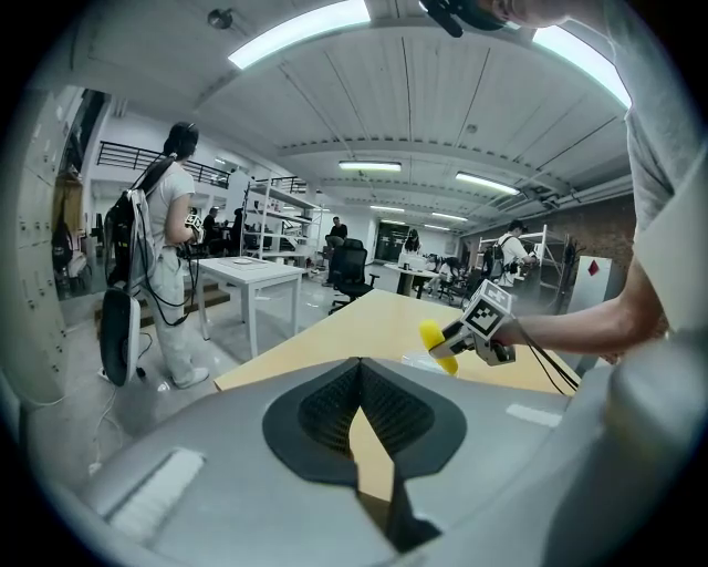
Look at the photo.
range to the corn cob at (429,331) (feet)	1
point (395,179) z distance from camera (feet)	12
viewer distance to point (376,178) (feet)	13
